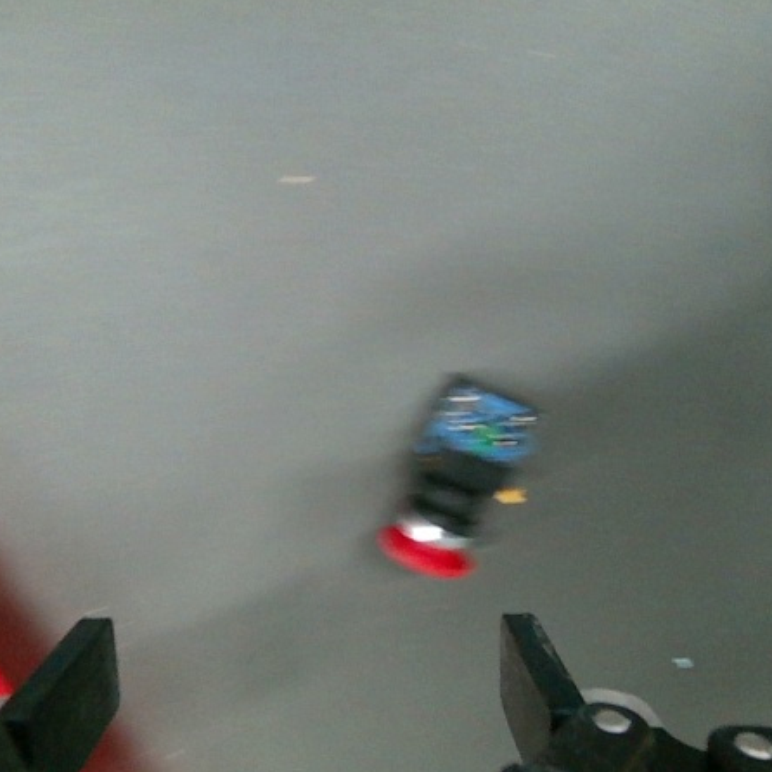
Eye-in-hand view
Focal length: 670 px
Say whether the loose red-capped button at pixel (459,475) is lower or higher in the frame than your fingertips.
In the frame, the loose red-capped button at pixel (459,475) appears higher than the fingertips.
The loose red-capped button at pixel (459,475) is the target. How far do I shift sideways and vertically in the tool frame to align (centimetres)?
To line the gripper up with the loose red-capped button at pixel (459,475) in its own frame, it should move 5 cm right and 3 cm up.
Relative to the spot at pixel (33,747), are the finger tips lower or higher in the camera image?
In the camera image, the finger tips appear higher than the spot at pixel (33,747).
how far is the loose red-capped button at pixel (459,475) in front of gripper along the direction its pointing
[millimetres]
To be level with the loose red-capped button at pixel (459,475), the gripper must still advance 105 mm.
